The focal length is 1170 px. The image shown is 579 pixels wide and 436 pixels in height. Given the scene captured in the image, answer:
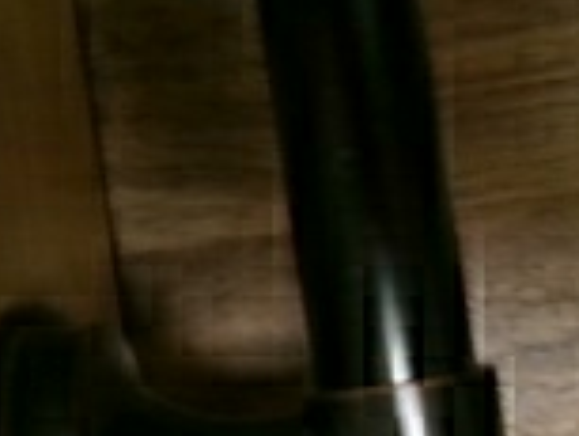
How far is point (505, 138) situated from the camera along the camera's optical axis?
21.6cm

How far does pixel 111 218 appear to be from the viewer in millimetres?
222

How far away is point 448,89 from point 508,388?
5.7 cm

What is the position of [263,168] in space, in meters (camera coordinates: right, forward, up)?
(-0.005, 0.219, 0.009)

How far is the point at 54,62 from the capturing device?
0.210m

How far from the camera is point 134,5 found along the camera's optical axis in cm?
22.4

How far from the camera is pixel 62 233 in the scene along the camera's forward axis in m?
0.199

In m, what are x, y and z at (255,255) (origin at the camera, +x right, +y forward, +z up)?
(-0.006, 0.219, -0.007)

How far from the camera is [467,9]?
8.60 inches

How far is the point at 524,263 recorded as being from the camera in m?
0.215

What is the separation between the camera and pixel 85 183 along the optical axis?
8.41 inches

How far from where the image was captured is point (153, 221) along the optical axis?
0.725 feet

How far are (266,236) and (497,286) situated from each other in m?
0.044

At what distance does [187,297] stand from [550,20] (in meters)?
0.085

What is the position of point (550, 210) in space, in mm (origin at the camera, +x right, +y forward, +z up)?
(48, 215, 1)

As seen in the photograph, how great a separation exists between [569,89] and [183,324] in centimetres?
8.4

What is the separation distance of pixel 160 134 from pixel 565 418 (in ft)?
0.302
